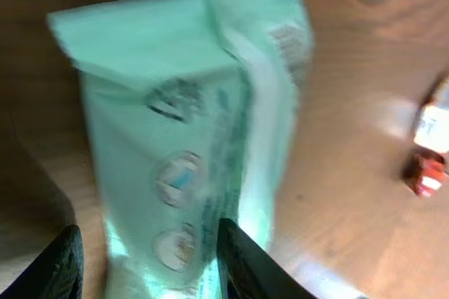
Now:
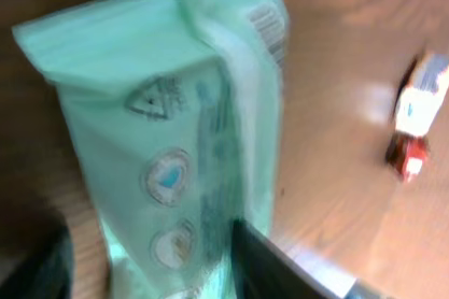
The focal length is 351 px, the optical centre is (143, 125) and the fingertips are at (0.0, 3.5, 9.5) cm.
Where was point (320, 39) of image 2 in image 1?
[350, 50]
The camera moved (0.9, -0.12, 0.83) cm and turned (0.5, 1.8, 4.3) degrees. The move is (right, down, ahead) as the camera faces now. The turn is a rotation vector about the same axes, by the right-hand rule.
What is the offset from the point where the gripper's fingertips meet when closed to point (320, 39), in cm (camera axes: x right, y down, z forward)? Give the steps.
In image 1: (350, 50)
Lens distortion: small
Corrected for the turn = (350, 50) rotated by (-0.5, -1.8, -4.3) degrees = (329, 40)
Parallax in x = 329 - 320 = 9 px, too small to triangulate
Depth by eye ≈ 18.4 cm
Right of the camera ≈ 9.4 cm
Down from the camera ≈ -4.6 cm
Offset = (right, down, depth) - fingertips = (9.4, -4.6, 18.4) - (0.0, 3.5, 9.5) = (9.4, -8.1, 8.9) cm
Between the fingers? no
